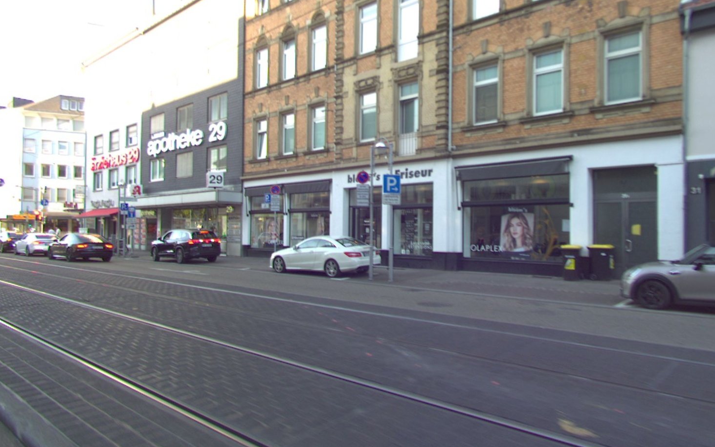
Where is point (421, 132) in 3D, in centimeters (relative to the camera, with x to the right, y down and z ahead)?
(252, -345, 1904)

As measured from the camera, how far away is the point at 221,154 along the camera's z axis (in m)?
29.2

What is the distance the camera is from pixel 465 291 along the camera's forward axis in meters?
13.5

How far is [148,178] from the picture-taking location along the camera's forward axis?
35.6 m

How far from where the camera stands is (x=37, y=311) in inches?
339

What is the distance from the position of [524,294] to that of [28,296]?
1184 cm

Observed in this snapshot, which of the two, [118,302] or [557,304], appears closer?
[118,302]

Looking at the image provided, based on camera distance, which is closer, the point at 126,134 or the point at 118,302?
the point at 118,302

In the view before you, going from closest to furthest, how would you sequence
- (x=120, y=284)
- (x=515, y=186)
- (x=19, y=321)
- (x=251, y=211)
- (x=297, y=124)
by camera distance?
(x=19, y=321)
(x=120, y=284)
(x=515, y=186)
(x=297, y=124)
(x=251, y=211)

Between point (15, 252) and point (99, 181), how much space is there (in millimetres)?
12968

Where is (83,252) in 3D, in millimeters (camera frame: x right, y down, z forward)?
(-13126, 1339, 23735)

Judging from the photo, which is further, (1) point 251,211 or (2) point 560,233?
(1) point 251,211

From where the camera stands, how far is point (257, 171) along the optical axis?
1054 inches

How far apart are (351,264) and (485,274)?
487 cm

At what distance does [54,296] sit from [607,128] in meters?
15.3

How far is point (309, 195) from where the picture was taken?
24706 millimetres

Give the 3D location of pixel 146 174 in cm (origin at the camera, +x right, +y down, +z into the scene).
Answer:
(-1532, -344, 3582)

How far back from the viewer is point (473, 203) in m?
17.5

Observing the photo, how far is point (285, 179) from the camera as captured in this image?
25.1 meters

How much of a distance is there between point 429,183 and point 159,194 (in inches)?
896

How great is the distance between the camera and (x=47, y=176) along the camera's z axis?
6915 cm

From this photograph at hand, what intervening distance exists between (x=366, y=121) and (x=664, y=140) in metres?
11.6

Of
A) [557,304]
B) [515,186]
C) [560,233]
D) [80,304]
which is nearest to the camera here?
[80,304]
